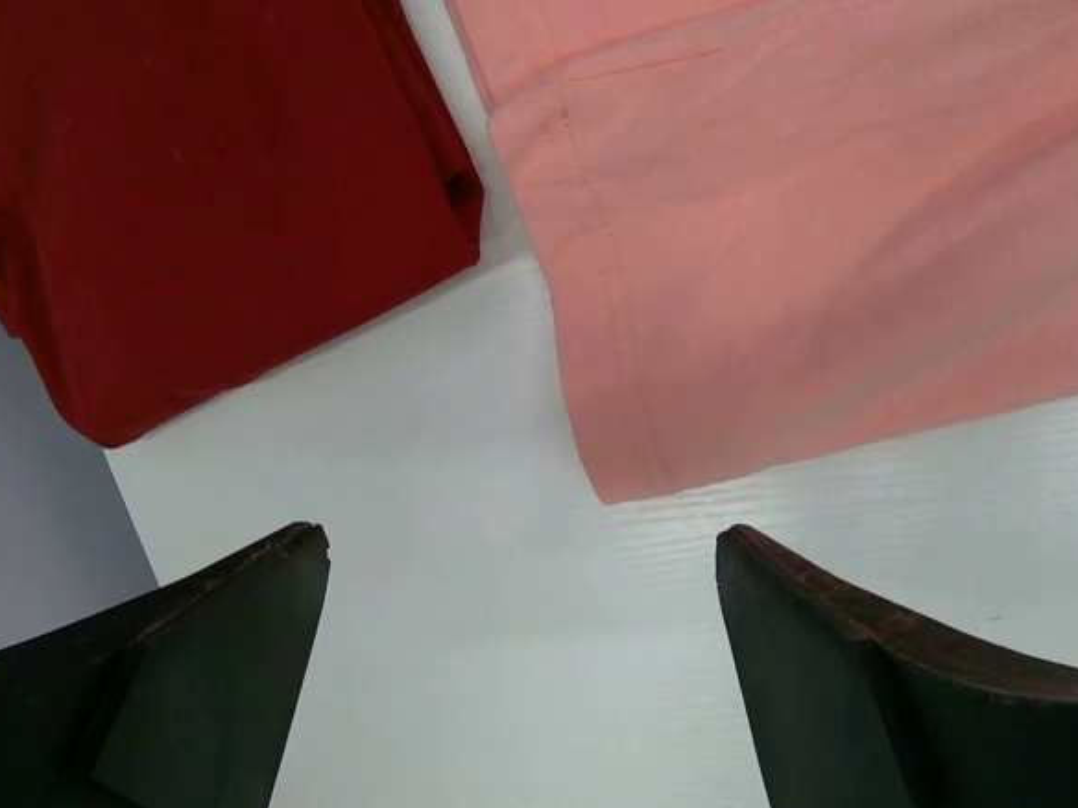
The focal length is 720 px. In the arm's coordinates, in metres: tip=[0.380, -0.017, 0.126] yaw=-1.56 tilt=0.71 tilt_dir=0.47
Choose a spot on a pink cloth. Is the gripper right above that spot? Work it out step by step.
Pink cloth: at (827, 225)
Where the gripper would land: (622, 439)
Gap right in the picture ≈ 0.055 m
Gap up in the picture ≈ 0.063 m
Picture right, in the arm's axes = (cos(yaw), sin(yaw)) = (cos(-1.56), sin(-1.56)) = (0.011, -1.000)
Picture up, in the arm's axes = (-sin(yaw), cos(yaw)) = (1.000, 0.011)
Move = gap right * picture right + gap up * picture up = 0.055 * (0.011, -1.000) + 0.063 * (1.000, 0.011) = (0.064, -0.054) m
New position = tip + move = (0.380, -0.017) + (0.064, -0.054) = (0.444, -0.071) m
Distance to move = sqrt(0.064^2 + (-0.054)^2) = 0.084 m
Lined up (within 0.02 m)? 0.084 >= 0.02, so no
